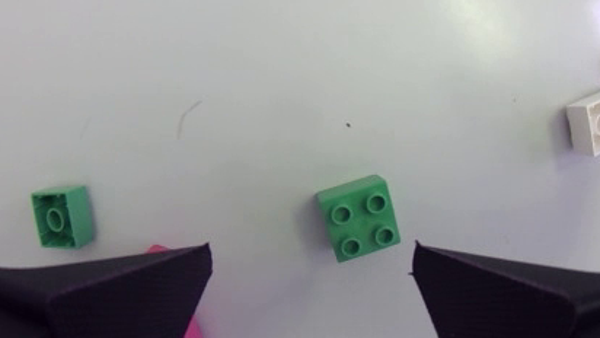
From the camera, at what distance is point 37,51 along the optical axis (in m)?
0.15

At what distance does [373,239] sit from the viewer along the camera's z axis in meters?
0.15

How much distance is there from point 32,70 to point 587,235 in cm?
39.4

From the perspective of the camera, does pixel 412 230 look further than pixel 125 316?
Yes

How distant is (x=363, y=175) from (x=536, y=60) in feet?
0.42

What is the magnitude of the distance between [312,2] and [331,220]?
0.11 metres

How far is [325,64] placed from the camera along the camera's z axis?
0.506 ft

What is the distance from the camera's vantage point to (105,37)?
151 millimetres

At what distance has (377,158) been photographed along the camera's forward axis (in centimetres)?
16.0

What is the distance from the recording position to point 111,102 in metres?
0.16

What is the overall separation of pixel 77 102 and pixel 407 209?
19.1cm

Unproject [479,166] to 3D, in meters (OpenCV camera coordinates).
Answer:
(0.097, -0.001, 0.161)

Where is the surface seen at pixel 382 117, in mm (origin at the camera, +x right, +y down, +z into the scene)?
(40, -25, 158)

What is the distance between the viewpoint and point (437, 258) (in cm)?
9.4

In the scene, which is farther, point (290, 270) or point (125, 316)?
point (290, 270)

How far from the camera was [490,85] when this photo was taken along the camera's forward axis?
155mm
